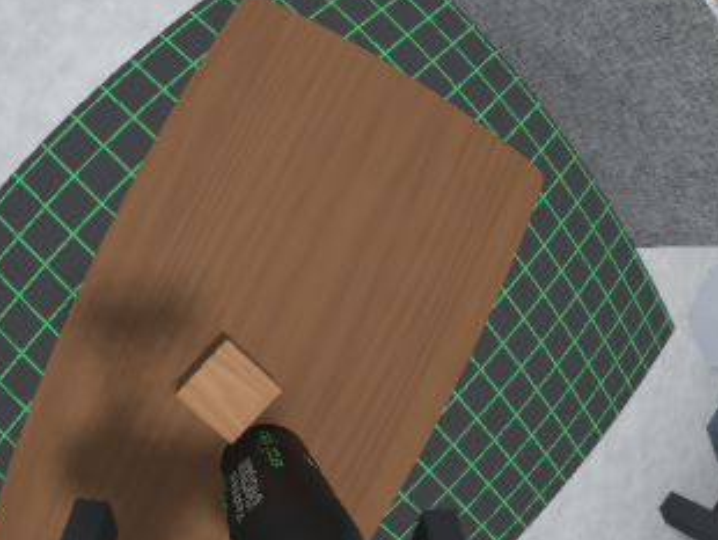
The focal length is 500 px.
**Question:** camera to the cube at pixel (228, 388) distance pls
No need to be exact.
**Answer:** 29 cm

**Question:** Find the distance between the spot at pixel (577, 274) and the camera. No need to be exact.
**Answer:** 44 cm

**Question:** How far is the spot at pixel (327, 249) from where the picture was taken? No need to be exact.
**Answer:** 36 cm

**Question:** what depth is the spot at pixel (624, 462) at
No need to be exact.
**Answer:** 141 cm

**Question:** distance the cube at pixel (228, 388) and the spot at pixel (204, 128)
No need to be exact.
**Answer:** 18 cm

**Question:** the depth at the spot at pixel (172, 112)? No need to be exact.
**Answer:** 33 cm

